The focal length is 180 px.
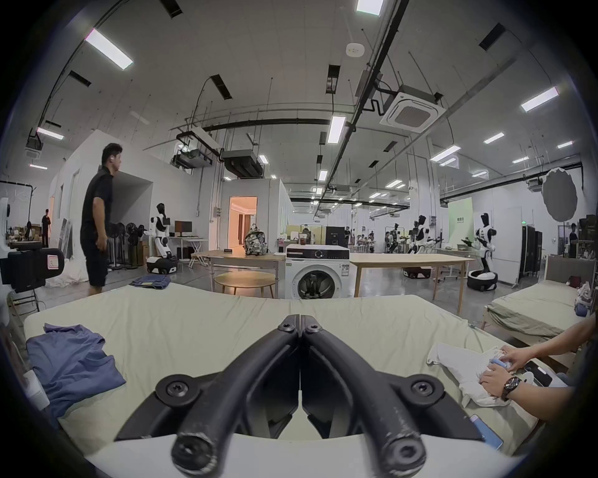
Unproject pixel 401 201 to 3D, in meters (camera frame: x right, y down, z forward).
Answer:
(4.674, -1.726, 7.067)

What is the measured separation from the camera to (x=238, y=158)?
4.991m

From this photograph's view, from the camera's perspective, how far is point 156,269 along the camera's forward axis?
2.901 meters

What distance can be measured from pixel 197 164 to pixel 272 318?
20.904ft

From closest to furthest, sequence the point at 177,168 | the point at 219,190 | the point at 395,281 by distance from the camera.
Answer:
the point at 395,281
the point at 177,168
the point at 219,190

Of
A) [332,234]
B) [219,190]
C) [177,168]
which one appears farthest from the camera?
[332,234]

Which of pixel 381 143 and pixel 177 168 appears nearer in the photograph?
pixel 177 168

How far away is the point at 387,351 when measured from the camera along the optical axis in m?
0.480

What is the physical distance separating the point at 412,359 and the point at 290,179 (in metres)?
8.141

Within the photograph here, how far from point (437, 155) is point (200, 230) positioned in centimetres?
792.0

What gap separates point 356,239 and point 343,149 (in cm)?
401.1

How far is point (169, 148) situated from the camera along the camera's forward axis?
4932 millimetres

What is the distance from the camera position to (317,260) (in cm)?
155.1

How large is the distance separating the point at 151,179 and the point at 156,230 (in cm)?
197.9

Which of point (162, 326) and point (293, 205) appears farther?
point (293, 205)

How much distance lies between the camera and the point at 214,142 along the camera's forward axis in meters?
4.029

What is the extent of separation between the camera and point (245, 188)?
6465 mm

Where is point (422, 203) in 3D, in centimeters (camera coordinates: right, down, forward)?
(458.8, -132.8, 545.2)

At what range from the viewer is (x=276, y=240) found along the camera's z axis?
650.5 centimetres

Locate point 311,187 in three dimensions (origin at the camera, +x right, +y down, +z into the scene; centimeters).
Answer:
(57.9, -238.9, 789.7)

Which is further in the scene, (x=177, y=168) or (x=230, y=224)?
(x=230, y=224)

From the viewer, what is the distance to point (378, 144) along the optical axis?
21.470 ft

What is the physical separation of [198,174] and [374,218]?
7.402m
